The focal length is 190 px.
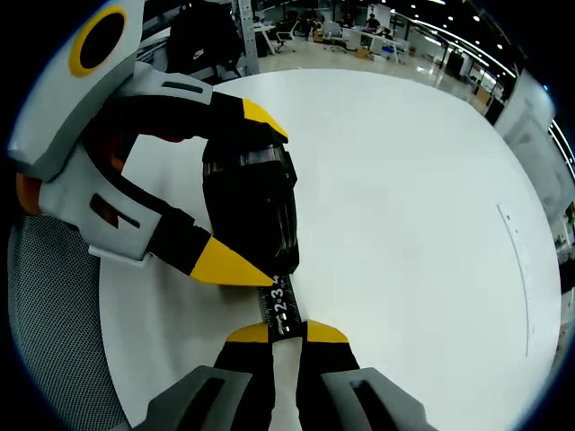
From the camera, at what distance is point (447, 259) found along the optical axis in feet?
0.47

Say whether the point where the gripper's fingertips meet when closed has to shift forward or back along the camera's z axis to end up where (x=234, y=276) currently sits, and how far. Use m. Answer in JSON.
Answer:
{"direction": "back", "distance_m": 0.031}

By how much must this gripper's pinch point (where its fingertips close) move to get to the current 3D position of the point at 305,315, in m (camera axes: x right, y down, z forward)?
(0.007, 0.002, 0.002)

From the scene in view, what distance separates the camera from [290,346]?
11.8cm

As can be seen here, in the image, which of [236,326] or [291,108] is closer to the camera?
[236,326]

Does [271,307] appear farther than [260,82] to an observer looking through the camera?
No

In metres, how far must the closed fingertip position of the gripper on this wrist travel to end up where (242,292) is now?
0.04

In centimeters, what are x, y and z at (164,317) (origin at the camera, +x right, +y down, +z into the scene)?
(-10.6, 7.6, 12.3)

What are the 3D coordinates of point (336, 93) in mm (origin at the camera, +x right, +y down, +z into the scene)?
(81, -236, 268)

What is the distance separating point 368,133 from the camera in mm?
216

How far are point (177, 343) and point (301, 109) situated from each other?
31.1 centimetres

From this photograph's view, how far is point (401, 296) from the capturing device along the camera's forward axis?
0.427 feet

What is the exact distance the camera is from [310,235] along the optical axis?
154 millimetres

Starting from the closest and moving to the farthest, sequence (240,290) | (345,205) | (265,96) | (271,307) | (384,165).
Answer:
(271,307) → (240,290) → (345,205) → (384,165) → (265,96)

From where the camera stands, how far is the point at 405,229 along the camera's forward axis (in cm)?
15.6

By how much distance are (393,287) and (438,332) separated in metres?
0.07

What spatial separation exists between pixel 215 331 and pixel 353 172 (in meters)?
0.19

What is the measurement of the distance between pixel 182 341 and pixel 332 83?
1.490 feet

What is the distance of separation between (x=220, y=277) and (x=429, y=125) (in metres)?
0.40

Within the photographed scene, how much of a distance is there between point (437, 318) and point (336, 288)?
10.4cm

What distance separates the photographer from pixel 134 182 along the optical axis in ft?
0.62

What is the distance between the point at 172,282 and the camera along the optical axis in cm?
13.6

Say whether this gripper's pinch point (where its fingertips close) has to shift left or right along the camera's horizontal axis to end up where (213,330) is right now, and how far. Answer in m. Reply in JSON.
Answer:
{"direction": "left", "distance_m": 0.062}

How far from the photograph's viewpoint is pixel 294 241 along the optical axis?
121 mm

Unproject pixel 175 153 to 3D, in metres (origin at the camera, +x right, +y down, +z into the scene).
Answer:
(-0.151, -0.099, 0.205)

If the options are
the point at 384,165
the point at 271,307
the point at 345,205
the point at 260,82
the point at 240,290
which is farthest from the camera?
the point at 260,82

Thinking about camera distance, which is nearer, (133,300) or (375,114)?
(133,300)
